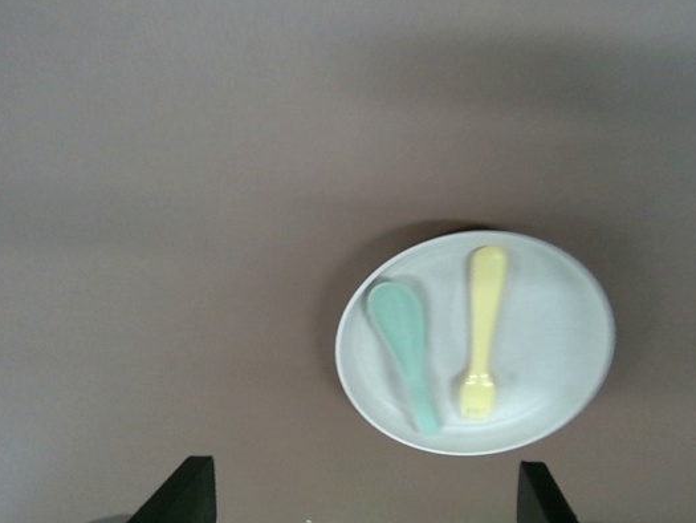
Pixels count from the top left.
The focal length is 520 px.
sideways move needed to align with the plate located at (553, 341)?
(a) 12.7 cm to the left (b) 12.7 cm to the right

(b)

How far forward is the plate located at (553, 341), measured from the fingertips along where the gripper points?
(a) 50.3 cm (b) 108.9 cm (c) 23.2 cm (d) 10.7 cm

(c)

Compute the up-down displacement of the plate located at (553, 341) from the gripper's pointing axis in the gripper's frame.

0.6 cm up

